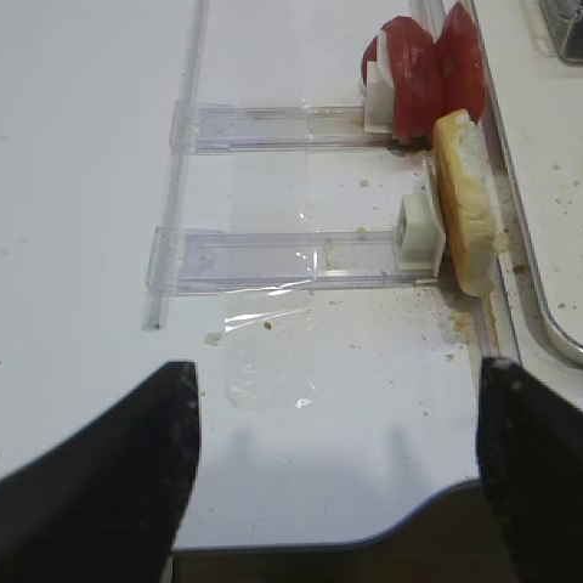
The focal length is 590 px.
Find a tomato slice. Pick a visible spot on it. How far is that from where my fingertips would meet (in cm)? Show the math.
Where the fingertips would meet: at (340, 400), depth ≈ 12.1 cm
Tomato slice: at (459, 55), depth ≈ 34.0 cm
Forward = object depth - fingertip depth = 34.0 - 12.1 = 21.9 cm
Right of the fingertips ≈ 7.0 cm
Down from the fingertips ≈ -14.6 cm
Distance = √(forward² + right² + down²) = √(21.9² + 7.0² + (-14.6)²) = 27.2 cm
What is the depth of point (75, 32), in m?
0.436
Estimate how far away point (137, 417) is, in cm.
9.2
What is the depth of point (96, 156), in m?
0.370
